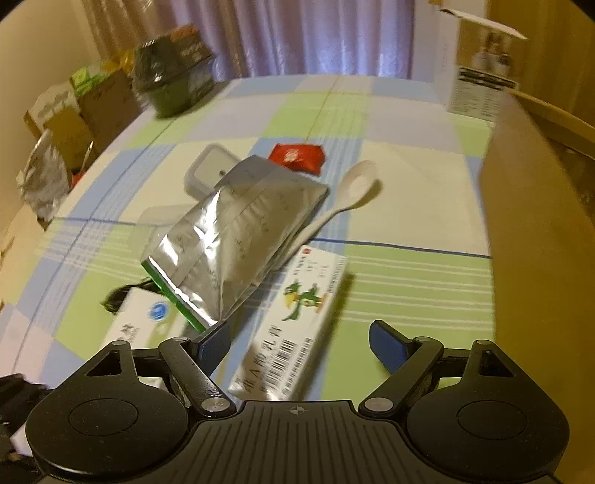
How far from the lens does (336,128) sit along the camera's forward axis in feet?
1.210

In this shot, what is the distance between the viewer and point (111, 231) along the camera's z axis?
0.308m

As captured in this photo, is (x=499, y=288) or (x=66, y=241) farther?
(x=66, y=241)

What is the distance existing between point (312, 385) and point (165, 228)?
0.230 metres

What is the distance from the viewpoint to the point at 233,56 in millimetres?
1133

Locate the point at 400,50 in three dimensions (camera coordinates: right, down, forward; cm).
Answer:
(50.6, -100.2, 100.7)

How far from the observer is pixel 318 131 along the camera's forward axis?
36.8 cm

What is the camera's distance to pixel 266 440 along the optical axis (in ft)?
0.152

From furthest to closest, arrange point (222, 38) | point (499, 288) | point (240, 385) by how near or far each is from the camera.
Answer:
1. point (222, 38)
2. point (499, 288)
3. point (240, 385)

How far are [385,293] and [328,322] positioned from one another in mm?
52

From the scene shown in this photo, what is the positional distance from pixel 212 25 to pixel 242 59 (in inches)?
9.93

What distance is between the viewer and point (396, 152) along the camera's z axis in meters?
0.323

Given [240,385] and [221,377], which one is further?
[221,377]

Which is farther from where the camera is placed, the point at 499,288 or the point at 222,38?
the point at 222,38

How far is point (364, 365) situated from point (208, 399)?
0.153 meters

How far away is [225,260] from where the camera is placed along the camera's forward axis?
0.667 ft

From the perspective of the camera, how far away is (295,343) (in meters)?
0.176

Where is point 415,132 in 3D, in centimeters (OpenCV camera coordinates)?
(17.3, -18.2, 35.0)

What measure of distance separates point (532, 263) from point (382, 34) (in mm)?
1366

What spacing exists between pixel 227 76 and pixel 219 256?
4.730 feet

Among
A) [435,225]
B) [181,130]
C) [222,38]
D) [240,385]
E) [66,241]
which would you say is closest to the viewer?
[240,385]

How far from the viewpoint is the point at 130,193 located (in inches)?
13.67

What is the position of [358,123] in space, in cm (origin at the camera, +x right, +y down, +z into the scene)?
(9.3, -19.9, 37.3)
